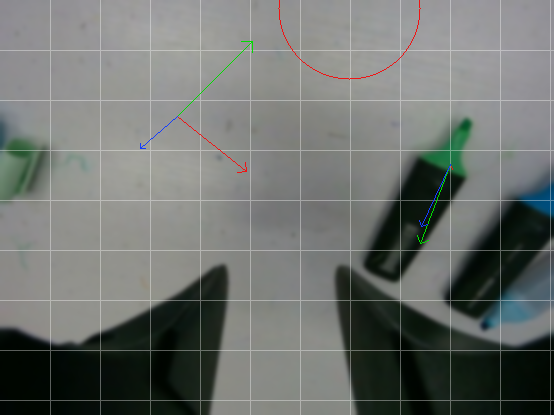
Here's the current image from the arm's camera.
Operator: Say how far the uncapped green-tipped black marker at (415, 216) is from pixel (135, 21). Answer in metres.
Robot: Approximately 0.191 meters.
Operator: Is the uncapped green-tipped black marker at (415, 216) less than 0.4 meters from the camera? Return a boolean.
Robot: True
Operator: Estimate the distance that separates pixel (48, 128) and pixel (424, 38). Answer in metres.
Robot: Approximately 0.230 meters.
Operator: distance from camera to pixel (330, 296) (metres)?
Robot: Approximately 0.225 meters.
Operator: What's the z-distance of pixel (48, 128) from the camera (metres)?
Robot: Approximately 0.216 meters.
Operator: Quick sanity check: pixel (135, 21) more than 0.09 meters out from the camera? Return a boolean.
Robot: True
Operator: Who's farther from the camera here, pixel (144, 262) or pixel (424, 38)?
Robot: Pixel (144, 262).
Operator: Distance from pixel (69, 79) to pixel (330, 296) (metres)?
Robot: Approximately 0.212 meters.
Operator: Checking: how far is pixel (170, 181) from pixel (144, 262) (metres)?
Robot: Approximately 0.064 meters.
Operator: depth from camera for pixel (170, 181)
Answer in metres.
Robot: Approximately 0.216 meters.
